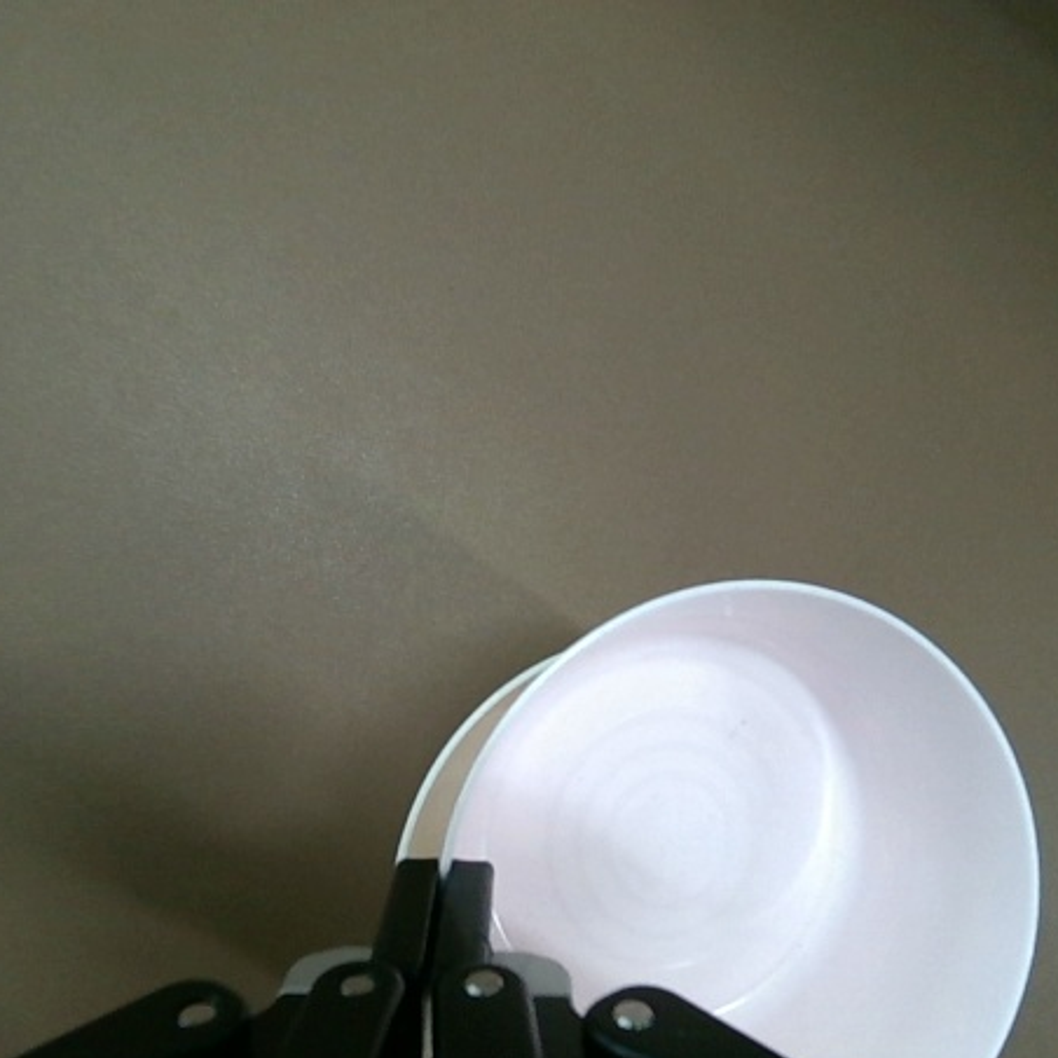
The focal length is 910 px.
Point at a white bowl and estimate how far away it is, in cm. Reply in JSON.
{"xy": [750, 806], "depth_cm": 20.5}
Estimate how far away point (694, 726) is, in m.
0.203
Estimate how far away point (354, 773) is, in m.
0.235
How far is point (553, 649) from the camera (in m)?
0.248
